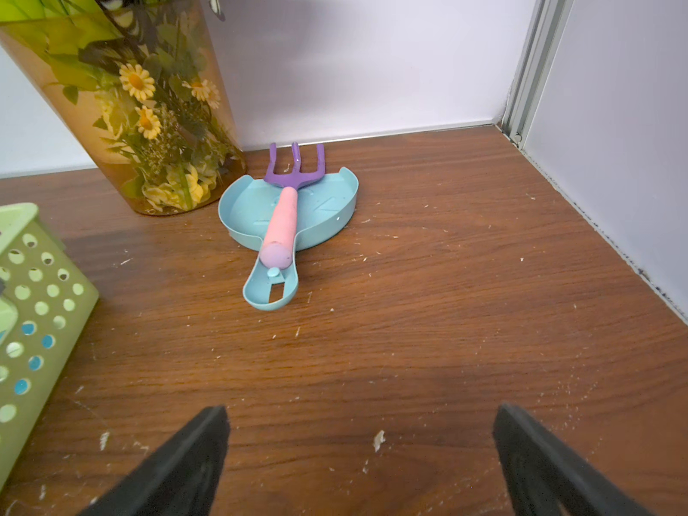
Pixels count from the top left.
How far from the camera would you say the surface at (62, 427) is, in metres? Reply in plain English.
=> In camera coordinates, the surface at (62, 427) has a depth of 0.188 m.
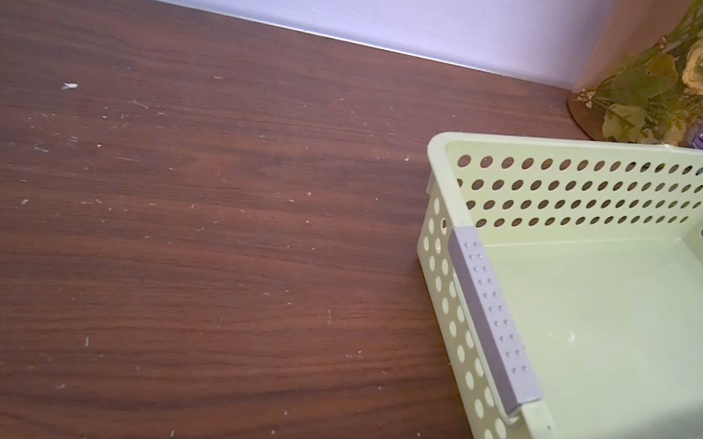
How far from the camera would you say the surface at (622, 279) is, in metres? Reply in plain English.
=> In camera coordinates, the surface at (622, 279) has a depth of 0.277 m.
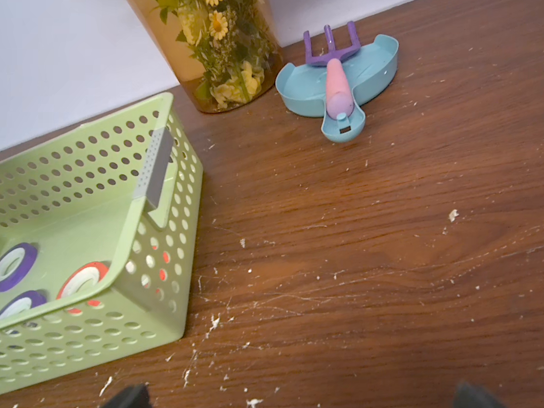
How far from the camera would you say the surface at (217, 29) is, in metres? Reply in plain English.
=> In camera coordinates, the surface at (217, 29) has a depth of 0.389 m.
